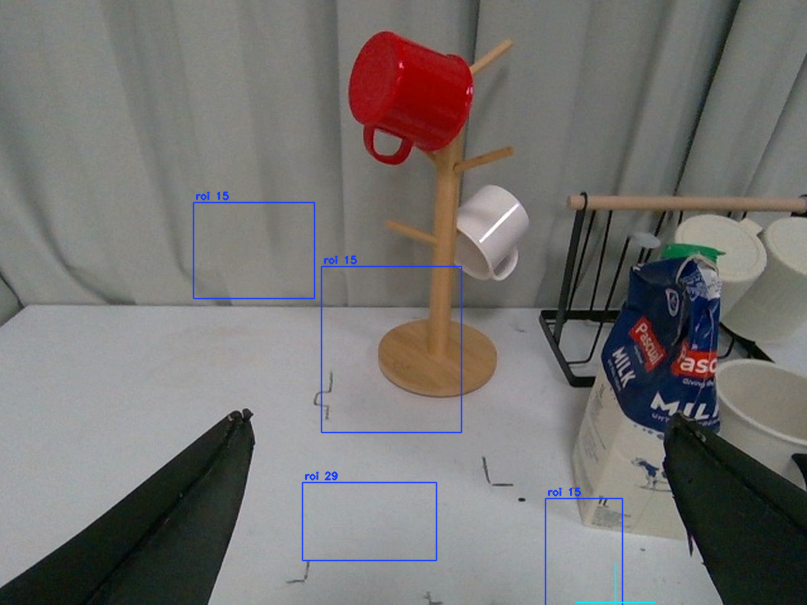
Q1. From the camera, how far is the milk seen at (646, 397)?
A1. The milk seen at (646, 397) sits about 29.5 cm away.

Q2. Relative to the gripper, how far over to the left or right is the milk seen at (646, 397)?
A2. 13.4 cm to the right, roughly.

